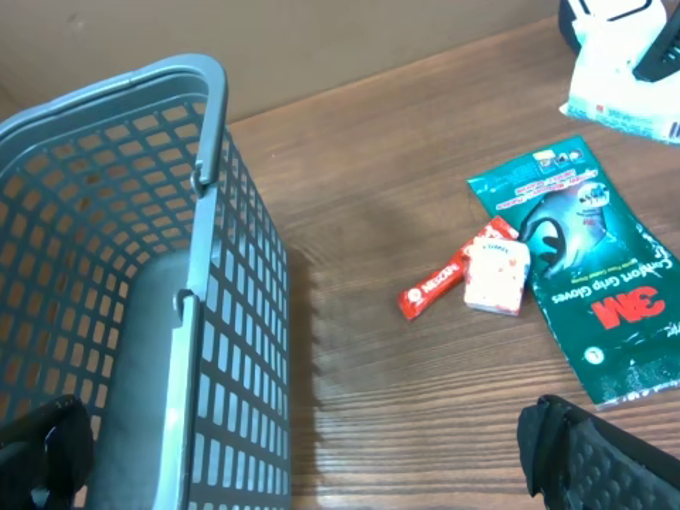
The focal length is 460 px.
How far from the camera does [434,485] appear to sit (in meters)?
0.433

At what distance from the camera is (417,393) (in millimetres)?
479

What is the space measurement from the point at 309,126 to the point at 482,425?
0.502 metres

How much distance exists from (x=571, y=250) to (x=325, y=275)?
278 mm

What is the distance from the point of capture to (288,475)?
1.448 ft

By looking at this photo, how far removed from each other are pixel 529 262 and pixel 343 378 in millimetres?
232

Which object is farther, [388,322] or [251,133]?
[251,133]

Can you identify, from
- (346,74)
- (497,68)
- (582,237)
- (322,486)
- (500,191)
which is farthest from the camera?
(346,74)

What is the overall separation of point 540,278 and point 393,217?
0.628 feet

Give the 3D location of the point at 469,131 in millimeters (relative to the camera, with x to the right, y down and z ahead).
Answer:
(175, -168, 634)

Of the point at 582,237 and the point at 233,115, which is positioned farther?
the point at 233,115

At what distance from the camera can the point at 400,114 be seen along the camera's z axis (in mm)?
688

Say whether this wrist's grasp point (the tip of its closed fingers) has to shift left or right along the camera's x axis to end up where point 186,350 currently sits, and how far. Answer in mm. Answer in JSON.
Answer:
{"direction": "left", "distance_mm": 83}

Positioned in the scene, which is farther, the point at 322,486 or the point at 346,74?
the point at 346,74

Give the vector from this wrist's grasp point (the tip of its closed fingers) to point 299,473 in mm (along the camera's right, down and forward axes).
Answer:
(-35, 192, 376)

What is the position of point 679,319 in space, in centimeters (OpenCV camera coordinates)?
(30.7, 5.9, 43.2)

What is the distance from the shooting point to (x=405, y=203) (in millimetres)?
603

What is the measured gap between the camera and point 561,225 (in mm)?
515

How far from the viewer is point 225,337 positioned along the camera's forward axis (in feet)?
1.082

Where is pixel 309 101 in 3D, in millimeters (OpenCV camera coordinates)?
(-52, -256, 766)

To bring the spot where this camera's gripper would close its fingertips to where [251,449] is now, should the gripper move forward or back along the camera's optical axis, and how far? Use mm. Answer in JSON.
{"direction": "forward", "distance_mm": 260}

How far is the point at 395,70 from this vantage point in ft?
2.429

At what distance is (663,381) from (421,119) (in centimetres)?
43.1

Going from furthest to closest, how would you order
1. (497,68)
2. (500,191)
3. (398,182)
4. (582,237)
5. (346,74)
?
(346,74), (497,68), (398,182), (500,191), (582,237)

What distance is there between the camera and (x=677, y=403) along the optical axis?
41.3 centimetres

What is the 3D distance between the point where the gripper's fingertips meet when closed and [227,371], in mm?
244

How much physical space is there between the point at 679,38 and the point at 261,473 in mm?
443
